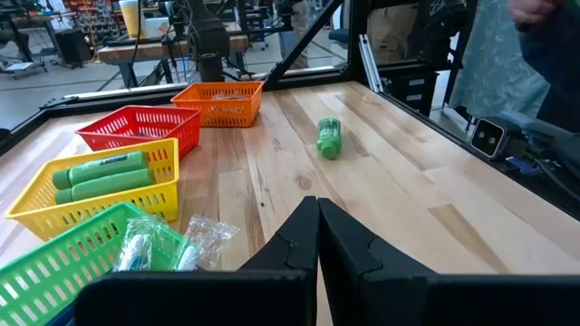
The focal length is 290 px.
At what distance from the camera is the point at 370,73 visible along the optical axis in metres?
0.811

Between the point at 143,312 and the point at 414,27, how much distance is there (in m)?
1.075

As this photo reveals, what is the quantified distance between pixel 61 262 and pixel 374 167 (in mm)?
408

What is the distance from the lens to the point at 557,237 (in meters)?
0.314

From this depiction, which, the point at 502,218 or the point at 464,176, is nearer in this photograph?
the point at 502,218

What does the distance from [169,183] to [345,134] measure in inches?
13.75

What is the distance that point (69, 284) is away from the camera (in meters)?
0.285

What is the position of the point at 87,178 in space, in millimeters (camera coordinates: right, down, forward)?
(-279, 17, 396)

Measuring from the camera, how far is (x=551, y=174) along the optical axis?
15.57 inches

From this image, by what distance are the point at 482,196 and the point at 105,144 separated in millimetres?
598

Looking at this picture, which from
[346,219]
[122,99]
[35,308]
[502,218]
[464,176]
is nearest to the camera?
[346,219]

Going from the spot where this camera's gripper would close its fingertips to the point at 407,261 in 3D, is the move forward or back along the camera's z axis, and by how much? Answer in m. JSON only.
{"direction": "back", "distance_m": 0.048}

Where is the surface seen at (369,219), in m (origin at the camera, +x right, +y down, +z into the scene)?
(0.095, 0.065, 0.361)

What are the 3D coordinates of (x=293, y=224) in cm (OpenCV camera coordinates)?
(0.0, 1.6, 8.2)

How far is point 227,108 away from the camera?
2.036 ft

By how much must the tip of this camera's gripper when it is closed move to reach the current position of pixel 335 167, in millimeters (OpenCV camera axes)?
(60, -18, 367)

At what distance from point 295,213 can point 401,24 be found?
0.987 m

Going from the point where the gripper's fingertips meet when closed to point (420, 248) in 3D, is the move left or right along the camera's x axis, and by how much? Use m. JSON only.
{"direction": "right", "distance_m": 0.126}

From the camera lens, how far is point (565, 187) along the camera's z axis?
1.226 ft

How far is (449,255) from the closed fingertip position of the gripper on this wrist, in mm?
255

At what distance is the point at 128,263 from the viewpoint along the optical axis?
0.240 m

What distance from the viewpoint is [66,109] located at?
0.789m

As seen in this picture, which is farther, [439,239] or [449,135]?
[449,135]

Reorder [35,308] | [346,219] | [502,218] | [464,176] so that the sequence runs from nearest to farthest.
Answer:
[346,219], [35,308], [502,218], [464,176]

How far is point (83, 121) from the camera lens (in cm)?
74.2

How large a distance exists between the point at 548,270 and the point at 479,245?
0.191 ft

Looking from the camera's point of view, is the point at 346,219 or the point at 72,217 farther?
the point at 72,217
